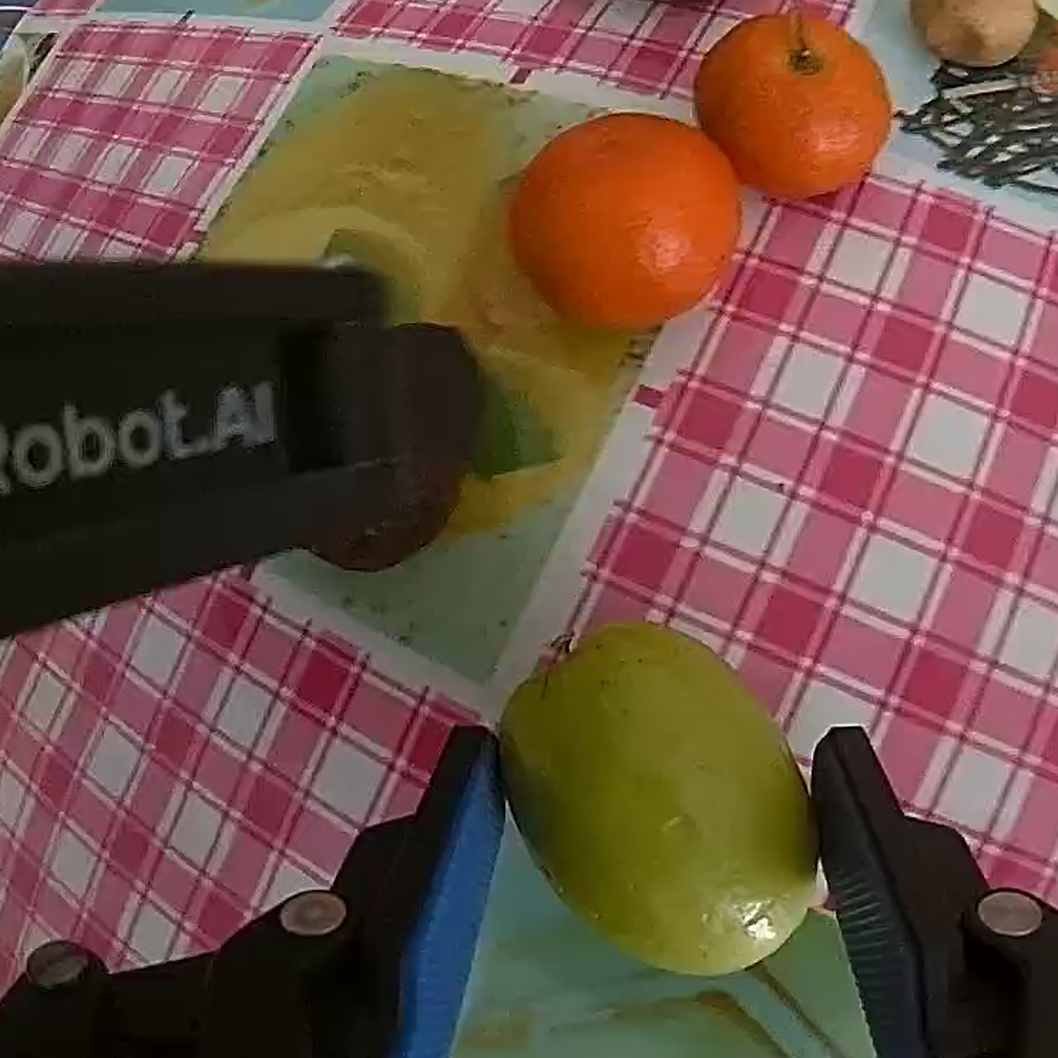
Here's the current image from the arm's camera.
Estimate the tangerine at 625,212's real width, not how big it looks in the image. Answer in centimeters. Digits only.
3.8
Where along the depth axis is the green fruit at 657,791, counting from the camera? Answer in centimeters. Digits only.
10.2
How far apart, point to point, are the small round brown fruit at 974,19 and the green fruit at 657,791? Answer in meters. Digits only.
0.153
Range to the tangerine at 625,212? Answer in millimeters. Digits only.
131
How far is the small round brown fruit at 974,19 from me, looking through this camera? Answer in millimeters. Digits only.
144
